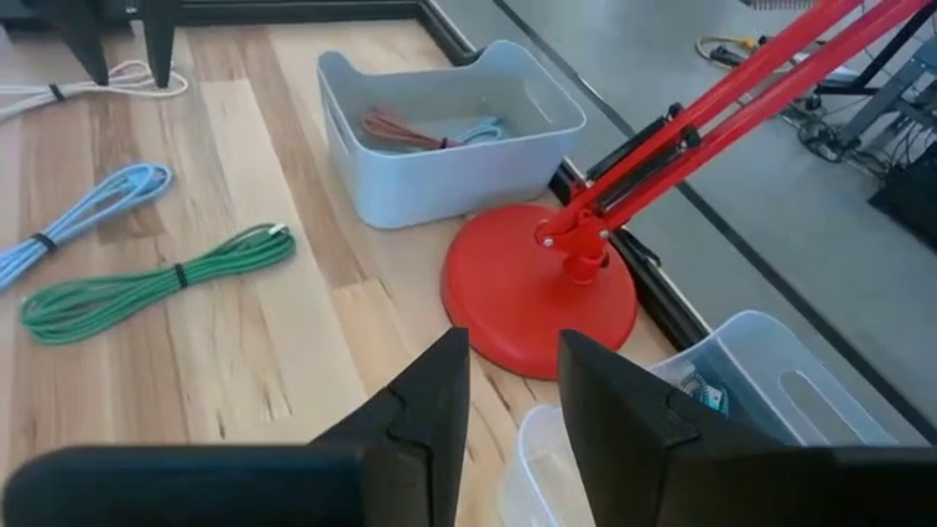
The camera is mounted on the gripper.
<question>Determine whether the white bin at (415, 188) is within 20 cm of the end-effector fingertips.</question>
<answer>no</answer>
